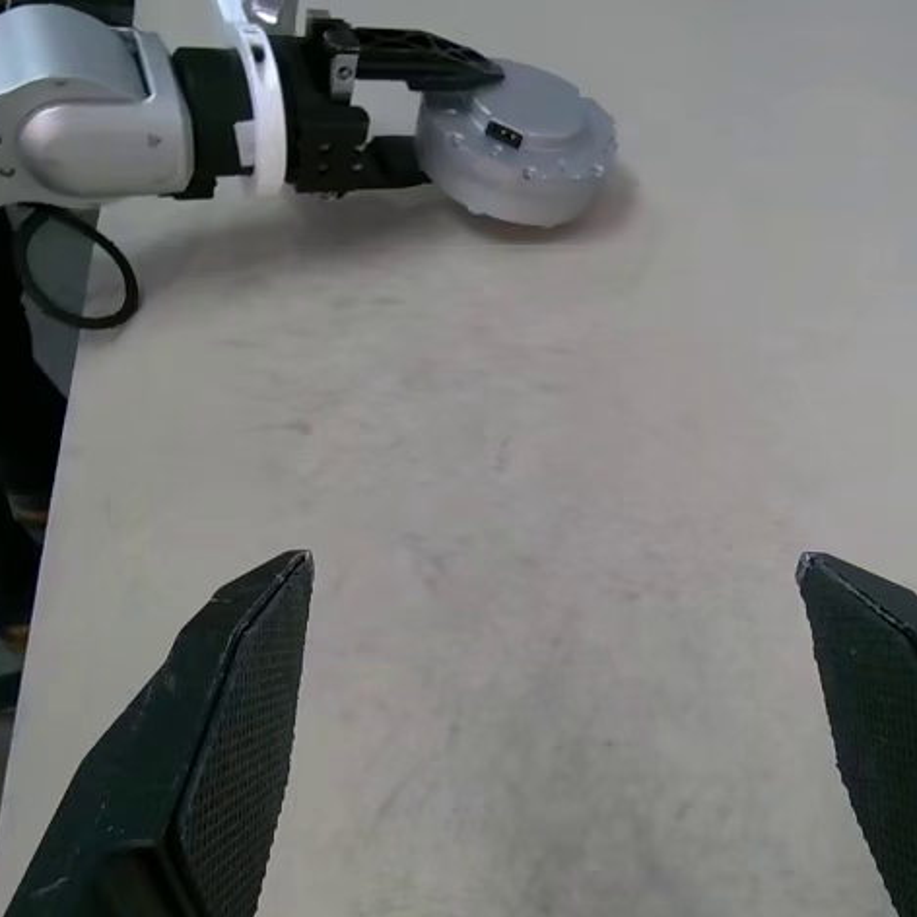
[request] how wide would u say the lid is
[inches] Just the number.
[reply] 3.4
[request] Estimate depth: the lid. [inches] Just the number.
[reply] 12.9
